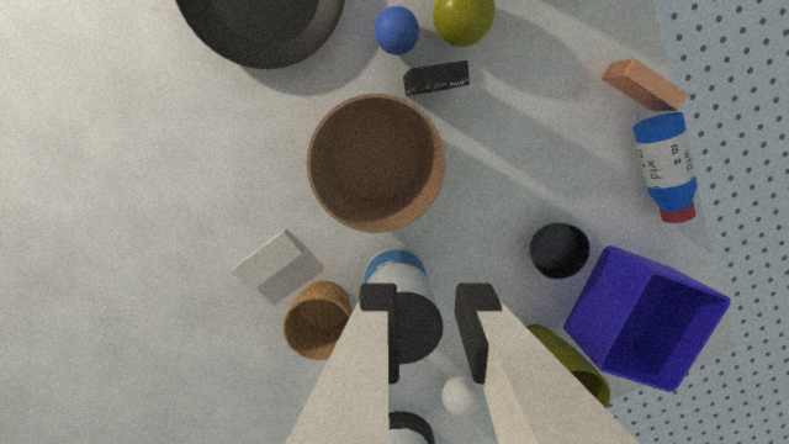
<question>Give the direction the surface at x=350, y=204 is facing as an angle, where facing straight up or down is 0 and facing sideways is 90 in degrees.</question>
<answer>79</answer>
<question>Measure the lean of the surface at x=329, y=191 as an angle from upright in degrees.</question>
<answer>8</answer>
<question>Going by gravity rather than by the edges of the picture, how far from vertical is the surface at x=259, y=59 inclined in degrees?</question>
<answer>51</answer>
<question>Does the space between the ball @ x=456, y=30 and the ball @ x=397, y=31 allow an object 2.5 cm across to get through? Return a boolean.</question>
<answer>false</answer>
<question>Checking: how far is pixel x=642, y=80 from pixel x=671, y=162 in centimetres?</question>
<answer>8.4</answer>
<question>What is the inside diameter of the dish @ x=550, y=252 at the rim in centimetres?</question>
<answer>5.8</answer>
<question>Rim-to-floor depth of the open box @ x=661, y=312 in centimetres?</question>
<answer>7.1</answer>
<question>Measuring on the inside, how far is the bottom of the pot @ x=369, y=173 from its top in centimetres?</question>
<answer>7.4</answer>
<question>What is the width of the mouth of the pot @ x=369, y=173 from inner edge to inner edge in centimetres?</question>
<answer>10.9</answer>
